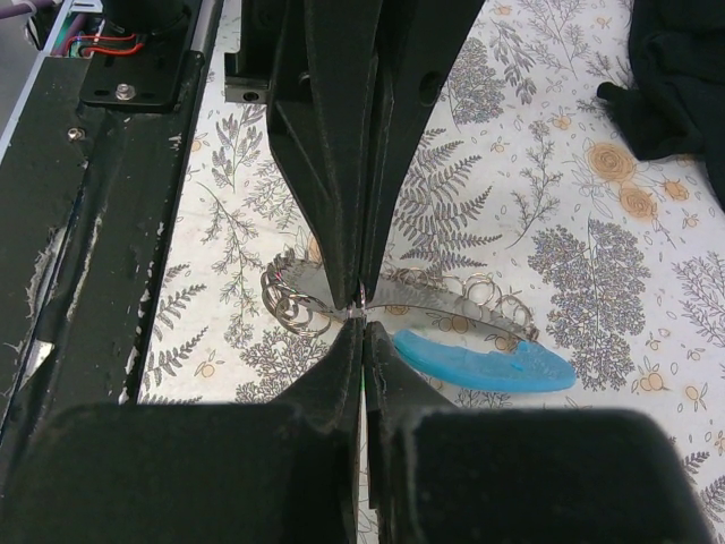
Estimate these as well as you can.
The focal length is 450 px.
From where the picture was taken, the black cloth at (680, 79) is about three hundred sixty-five millimetres away.
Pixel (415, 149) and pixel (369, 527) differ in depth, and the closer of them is pixel (369, 527).
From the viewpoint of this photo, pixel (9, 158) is three hundred twelve millimetres away.
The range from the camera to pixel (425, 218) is three hundred twenty-two millimetres.
